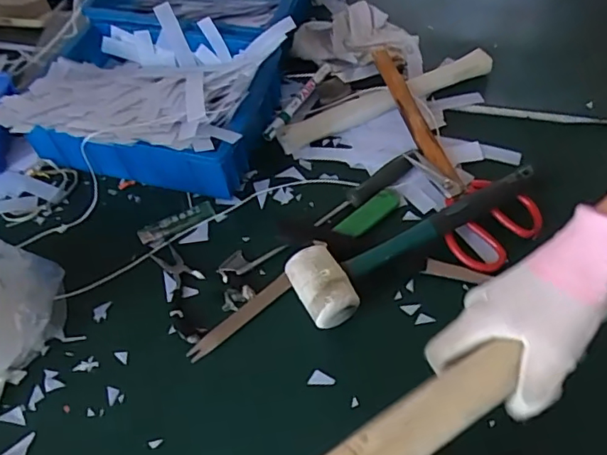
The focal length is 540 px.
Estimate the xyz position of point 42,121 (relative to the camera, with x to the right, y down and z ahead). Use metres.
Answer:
(-0.262, -0.107, 0.547)

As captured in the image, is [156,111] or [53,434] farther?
[156,111]

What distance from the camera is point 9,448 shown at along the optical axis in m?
0.46

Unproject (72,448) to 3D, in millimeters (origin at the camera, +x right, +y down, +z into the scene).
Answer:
(-197, 188, 464)

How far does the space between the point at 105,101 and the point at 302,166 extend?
23.0cm

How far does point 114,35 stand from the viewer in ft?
2.22

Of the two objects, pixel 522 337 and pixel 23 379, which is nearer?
pixel 522 337

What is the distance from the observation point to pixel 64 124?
1.774 ft

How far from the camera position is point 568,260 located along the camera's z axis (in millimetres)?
337

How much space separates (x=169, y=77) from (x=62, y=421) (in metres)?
0.39

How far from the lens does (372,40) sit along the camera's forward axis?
76.4cm

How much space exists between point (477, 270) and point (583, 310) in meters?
0.22

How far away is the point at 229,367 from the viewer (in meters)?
0.50

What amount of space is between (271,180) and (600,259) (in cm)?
38.5

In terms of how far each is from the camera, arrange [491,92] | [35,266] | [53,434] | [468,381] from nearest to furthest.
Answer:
[468,381], [53,434], [35,266], [491,92]

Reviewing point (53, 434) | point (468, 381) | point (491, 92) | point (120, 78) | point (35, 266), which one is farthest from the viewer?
point (491, 92)

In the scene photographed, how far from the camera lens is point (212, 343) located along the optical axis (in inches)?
20.17

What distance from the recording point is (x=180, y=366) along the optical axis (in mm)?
502

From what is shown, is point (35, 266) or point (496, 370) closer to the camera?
point (496, 370)

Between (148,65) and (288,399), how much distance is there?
0.45m

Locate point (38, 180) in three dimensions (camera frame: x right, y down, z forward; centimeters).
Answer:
(-31.1, -5.5, 63.9)

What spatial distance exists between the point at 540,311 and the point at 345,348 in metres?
0.21

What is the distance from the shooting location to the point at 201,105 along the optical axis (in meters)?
0.57
